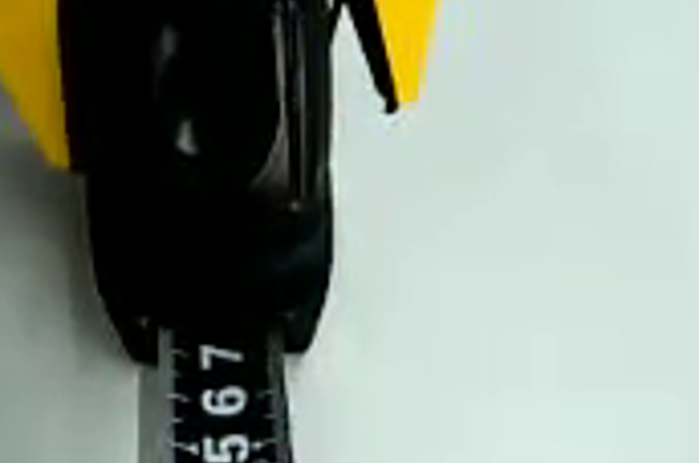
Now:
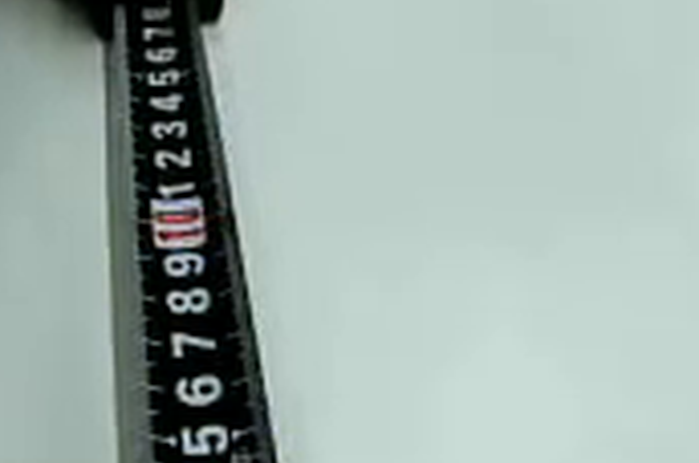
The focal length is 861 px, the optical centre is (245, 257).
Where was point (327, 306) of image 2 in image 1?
out of view
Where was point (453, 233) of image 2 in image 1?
out of view
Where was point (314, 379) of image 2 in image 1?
out of view
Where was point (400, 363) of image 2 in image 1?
out of view
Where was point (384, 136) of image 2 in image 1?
out of view
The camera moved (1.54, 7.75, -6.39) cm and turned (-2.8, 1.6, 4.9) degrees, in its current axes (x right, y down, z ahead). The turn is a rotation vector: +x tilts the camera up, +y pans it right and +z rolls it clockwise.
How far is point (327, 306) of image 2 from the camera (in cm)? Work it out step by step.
Match in image 1: out of view, so can't triangulate
Estimated depth: about 17.7 cm
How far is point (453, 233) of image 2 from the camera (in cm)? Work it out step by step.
Match in image 1: out of view, so can't triangulate
Estimated depth: about 18.7 cm
